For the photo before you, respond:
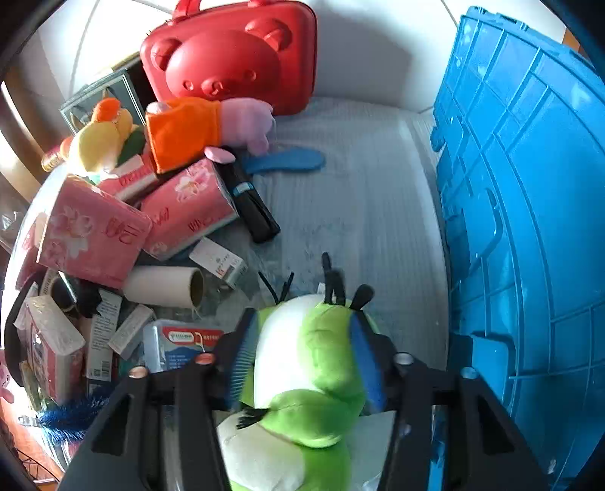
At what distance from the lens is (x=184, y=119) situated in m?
0.213

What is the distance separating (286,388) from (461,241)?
199 millimetres

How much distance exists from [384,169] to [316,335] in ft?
1.038

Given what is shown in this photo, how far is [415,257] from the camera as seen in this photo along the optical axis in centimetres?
27.3

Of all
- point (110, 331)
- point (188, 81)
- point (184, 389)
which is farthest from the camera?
point (188, 81)

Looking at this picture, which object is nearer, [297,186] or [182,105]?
[182,105]

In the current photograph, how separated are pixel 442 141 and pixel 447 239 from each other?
0.424 feet

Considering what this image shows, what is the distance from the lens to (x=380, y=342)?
8.8 cm

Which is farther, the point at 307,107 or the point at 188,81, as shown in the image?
the point at 307,107

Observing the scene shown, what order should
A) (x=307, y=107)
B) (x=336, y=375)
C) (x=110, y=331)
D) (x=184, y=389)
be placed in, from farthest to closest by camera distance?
(x=307, y=107) → (x=110, y=331) → (x=336, y=375) → (x=184, y=389)

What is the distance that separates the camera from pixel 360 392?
0.094 meters

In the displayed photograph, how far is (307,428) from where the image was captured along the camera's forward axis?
0.080 m

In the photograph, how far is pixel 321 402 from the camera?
87mm

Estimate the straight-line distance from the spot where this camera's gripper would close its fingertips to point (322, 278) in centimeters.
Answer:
13.6

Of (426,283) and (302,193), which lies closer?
(426,283)

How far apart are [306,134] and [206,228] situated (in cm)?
24.5

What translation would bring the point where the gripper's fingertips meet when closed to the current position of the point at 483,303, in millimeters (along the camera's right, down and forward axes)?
(131, -2, 0)

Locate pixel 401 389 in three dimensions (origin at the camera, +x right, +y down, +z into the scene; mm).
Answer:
(33, 44, 63)

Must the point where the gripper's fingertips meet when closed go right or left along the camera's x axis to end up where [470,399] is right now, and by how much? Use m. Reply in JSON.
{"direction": "right", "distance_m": 0.054}

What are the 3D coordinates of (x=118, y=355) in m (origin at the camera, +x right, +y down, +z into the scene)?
(-0.216, 0.118, 0.191)

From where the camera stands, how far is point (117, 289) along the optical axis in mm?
207

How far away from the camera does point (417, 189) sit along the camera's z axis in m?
0.320

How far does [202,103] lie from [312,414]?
0.315 m

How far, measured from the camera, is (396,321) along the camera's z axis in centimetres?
24.1

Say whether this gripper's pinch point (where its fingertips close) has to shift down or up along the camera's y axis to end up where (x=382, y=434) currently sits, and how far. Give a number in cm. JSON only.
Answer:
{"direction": "down", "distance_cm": 15.7}

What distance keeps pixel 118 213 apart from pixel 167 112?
0.127m

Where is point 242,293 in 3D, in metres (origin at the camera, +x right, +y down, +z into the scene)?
(-0.066, 0.041, 0.250)
